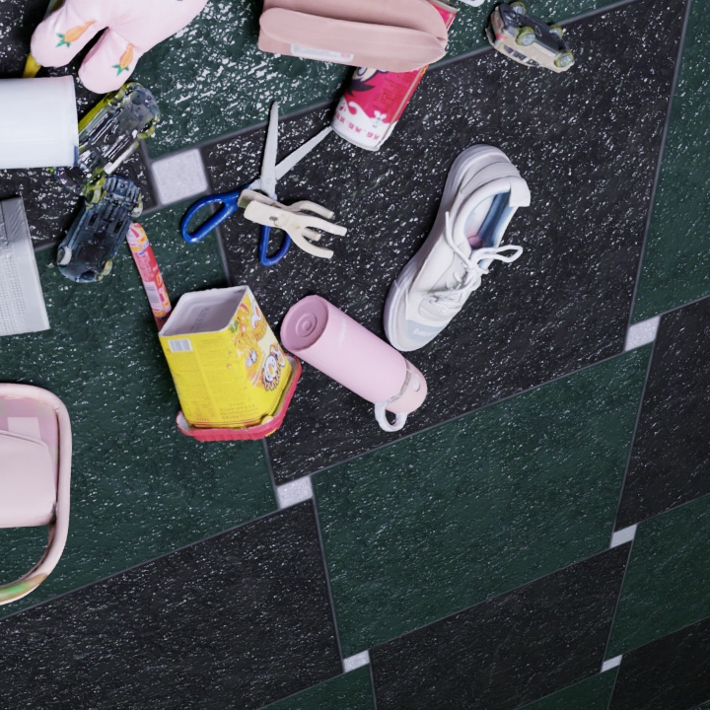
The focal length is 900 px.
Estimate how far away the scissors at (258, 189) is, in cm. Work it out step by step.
Opposite edges: (180, 228), (346, 228)
Real size parallel to the image plane: about 15.4 cm
Apparent size = 346 - 180 = 166 px
Depth = focal length * real size / apparent size = 900 * 15.4 / 166 = 83.5 cm
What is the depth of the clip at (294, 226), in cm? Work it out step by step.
Opposite edges: (237, 200), (333, 254)
Real size parallel to the image plane: about 10.3 cm
Apparent size = sqrt((333 - 237)^2 + (254 - 200)^2) = 110 px
Depth = focal length * real size / apparent size = 900 * 10.3 / 110 = 84.3 cm
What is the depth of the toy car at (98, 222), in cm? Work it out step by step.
Opposite edges: (126, 177), (72, 281)
Real size parallel to the image plane: about 10.2 cm
Apparent size = sqrt((126 - 72)^2 + (281 - 177)^2) = 117 px
Depth = focal length * real size / apparent size = 900 * 10.2 / 117 = 78.5 cm
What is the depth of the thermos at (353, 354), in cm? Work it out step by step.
Opposite edges: (290, 307), (414, 411)
Real size parallel to the image plane: about 17.6 cm
Apparent size = sqrt((414 - 290)^2 + (411 - 307)^2) = 162 px
Depth = focal length * real size / apparent size = 900 * 17.6 / 162 = 97.8 cm
